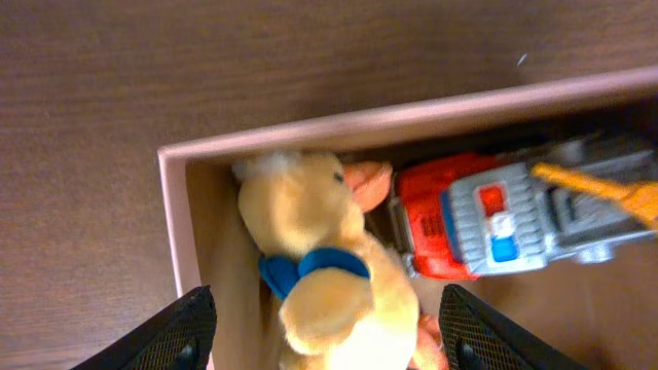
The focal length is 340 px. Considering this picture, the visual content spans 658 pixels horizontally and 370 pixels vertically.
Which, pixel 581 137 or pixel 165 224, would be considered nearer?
pixel 581 137

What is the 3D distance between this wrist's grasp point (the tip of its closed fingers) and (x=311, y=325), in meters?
0.01

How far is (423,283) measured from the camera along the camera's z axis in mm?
194

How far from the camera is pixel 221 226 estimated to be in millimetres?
127

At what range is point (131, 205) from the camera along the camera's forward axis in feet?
0.68

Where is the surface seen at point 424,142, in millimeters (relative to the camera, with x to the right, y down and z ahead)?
(53, -25, 190)

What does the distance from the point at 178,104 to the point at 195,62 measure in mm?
28

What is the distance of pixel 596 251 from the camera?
124mm

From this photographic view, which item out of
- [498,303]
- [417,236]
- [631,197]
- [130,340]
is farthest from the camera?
[498,303]

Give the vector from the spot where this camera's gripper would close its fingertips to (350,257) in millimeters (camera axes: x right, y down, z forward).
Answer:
(8, -9, 20)

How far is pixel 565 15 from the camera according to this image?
0.20 meters

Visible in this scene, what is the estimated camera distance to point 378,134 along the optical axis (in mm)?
125

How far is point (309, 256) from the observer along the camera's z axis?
0.395ft

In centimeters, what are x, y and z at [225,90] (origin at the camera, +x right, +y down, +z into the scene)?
(-6.5, -5.9, 20.6)

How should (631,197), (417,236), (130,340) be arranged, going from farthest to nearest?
(417,236), (631,197), (130,340)

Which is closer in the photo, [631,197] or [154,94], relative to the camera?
[631,197]

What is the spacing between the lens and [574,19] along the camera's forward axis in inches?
7.65

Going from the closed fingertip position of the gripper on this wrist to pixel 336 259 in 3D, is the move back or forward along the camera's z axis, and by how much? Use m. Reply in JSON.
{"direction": "forward", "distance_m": 0.020}

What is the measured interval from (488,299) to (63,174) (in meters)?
0.27

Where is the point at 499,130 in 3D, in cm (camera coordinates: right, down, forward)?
(9.2, -3.1, 18.2)

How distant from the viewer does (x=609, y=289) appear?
19.0cm

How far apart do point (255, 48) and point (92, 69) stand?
107mm

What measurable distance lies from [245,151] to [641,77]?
124 millimetres

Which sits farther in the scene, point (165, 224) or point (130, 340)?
point (165, 224)

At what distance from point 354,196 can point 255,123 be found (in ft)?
0.32

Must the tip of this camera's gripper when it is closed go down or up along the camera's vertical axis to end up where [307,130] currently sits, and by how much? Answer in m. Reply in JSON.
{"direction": "up", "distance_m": 0.050}

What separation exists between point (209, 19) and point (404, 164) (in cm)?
15.1
